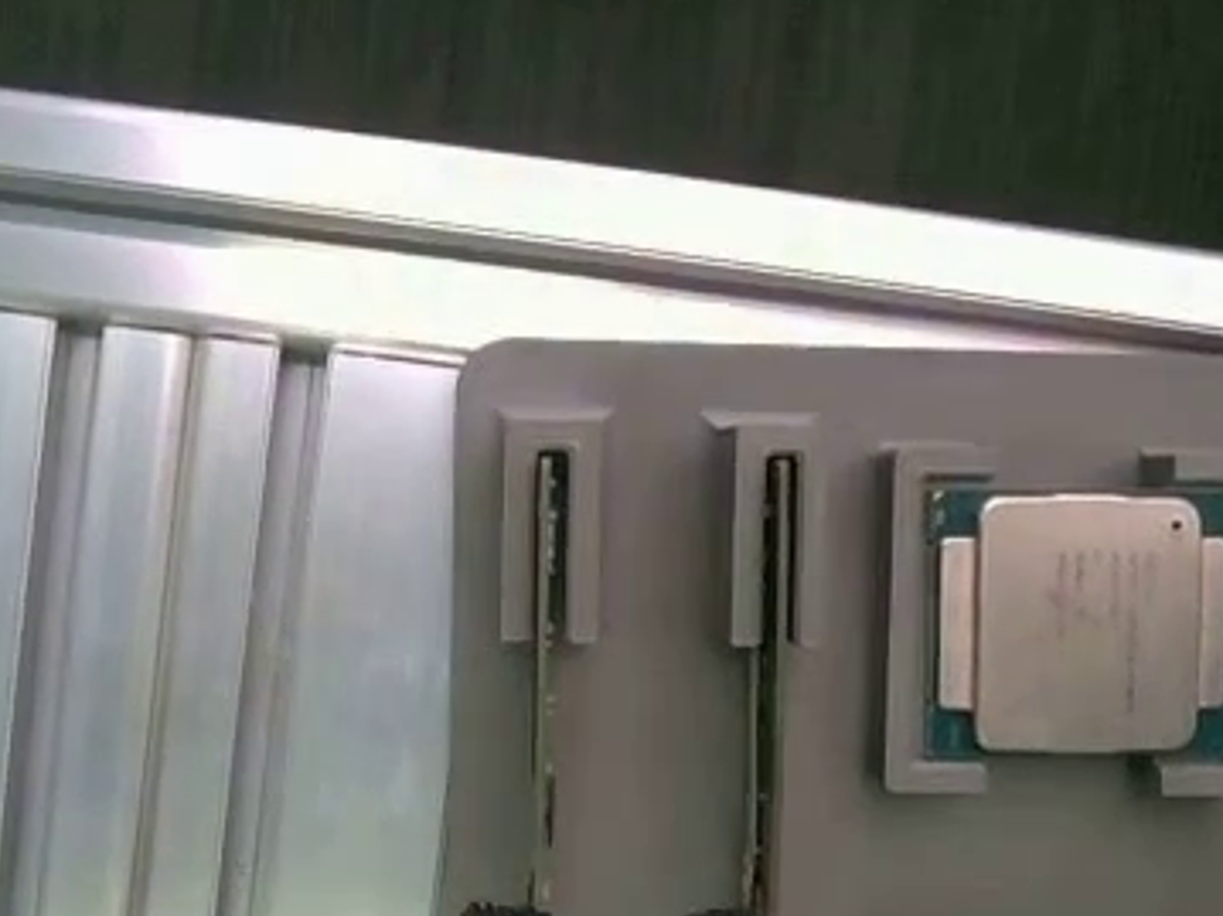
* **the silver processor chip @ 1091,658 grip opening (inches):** 1.5
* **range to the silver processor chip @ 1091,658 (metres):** 0.223
